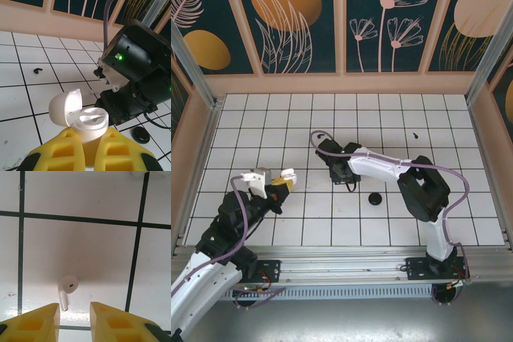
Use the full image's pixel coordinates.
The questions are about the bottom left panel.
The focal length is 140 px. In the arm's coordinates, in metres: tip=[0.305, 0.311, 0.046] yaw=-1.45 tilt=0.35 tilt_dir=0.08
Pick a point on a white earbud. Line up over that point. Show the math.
White earbud: at (66, 290)
Where the gripper would land: (74, 291)
Gap right in the picture ≈ -0.006 m
Gap up in the picture ≈ 0.001 m
Picture right, in the arm's axes = (cos(yaw), sin(yaw)) = (cos(-1.45), sin(-1.45)) = (0.121, -0.993)
Picture up, in the arm's axes = (-sin(yaw), cos(yaw)) = (0.993, 0.121)
Move = gap right × picture right + gap up × picture up = -0.006 × (0.121, -0.993) + 0.001 × (0.993, 0.121) = (0.000, 0.006) m
Target = tip + move = (0.305, 0.311) + (0.000, 0.006) = (0.305, 0.317) m
Length of the move = √(0.000² + 0.006²) = 0.006 m
Lined up before the move (within 0.02 m)? 0.006 < 0.02, so yes
